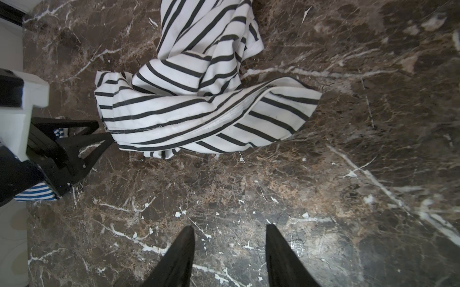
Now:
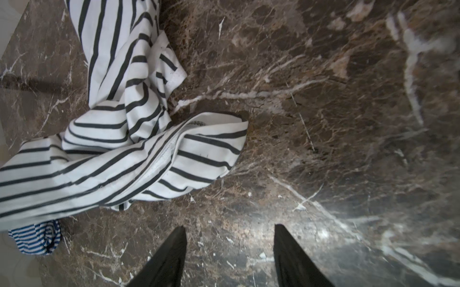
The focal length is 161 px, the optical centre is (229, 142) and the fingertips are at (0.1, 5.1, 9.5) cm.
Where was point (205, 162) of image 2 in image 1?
[273, 122]
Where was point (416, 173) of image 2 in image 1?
[458, 154]
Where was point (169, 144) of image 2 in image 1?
[243, 101]
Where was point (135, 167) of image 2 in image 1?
[202, 116]
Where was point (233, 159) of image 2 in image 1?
[299, 124]
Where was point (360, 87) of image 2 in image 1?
[423, 82]
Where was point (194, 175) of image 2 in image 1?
[260, 131]
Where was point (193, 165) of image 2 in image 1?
[261, 123]
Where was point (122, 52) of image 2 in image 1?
[211, 13]
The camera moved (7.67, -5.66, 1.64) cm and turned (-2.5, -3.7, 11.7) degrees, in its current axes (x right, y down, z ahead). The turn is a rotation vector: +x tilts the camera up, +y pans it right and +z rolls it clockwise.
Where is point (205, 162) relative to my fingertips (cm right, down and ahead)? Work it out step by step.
Match in image 1: (273, 122)
Lens distortion: small
Corrected for the turn = (273, 122) rotated by (2.5, 3.7, -11.7) degrees = (279, 105)
Shift in x = 279 - 205 = 74 px
Pixels from centre = 279 - 229 = 50 px
Depth = (focal length * move right - pixels from centre * move ahead) / shift = (161 * 7.67 - 50 * 1.64) / 74 = (1234.87 - 82) / 74 = 1152.87 / 74 = 15.6 cm
Right of the camera = (x - centre x) * depth / focal length = (205 - 229) * 15.6 / 161 = -2.3 cm
Down from the camera = (y - centre y) * depth / focal length = (162 - 142) * 15.6 / 161 = 1.9 cm
Offset = (right, down, depth) - fingertips = (-2.3, 1.9, 15.6) - (0.1, 5.1, 9.5) = (-2.4, -3.2, 6.1) cm
Between the fingers? no
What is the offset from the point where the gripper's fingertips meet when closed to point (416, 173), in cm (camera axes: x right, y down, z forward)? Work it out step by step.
Match in image 1: (458, 154)
Lens distortion: small
Corrected for the turn = (458, 154) rotated by (2.5, 3.7, -11.7) degrees = (490, 95)
Shift in y = 95 - 173 = -78 px
Pixels from centre = 95 - 142 = -47 px
Depth = (focal length * move down - pixels from centre * move ahead) / shift = (161 * (-5.66) - (-47) * 1.64) / (-78) = (-911.26 - (-77.08)) / (-78) = -834.18 / (-78) = 10.7 cm
Right of the camera ≈ 12.5 cm
Down from the camera ≈ 1.9 cm
Offset = (right, down, depth) - fingertips = (12.5, 1.9, 10.7) - (0.1, 5.1, 9.5) = (12.4, -3.2, 1.2) cm
Between the fingers? no
